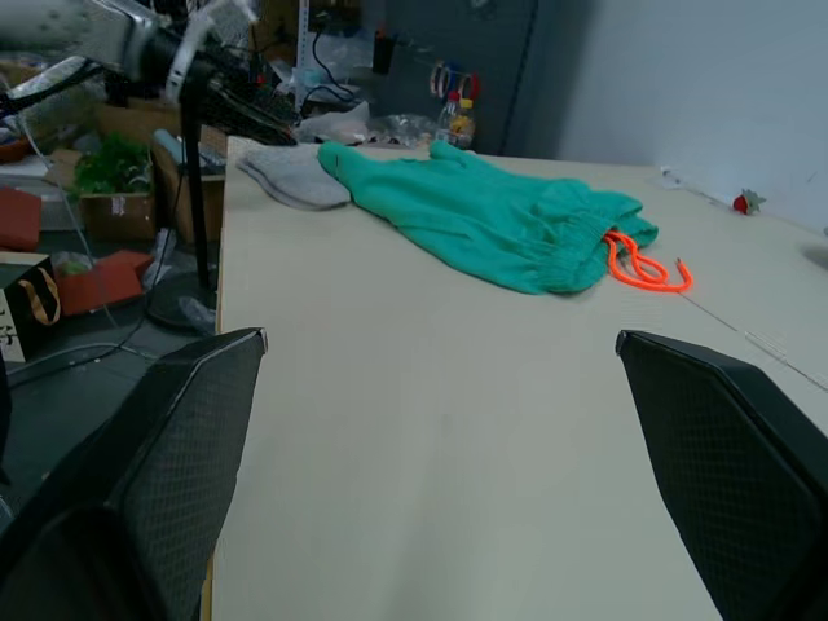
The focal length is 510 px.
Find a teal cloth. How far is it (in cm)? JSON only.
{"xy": [524, 233], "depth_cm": 49.4}
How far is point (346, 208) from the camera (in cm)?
52.8
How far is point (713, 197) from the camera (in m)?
0.804
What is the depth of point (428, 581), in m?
0.181
